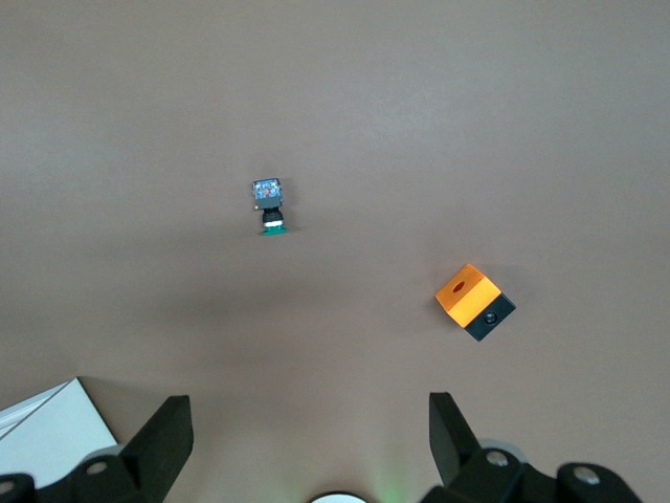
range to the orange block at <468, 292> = 55 centimeters
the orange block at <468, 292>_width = 7 centimeters
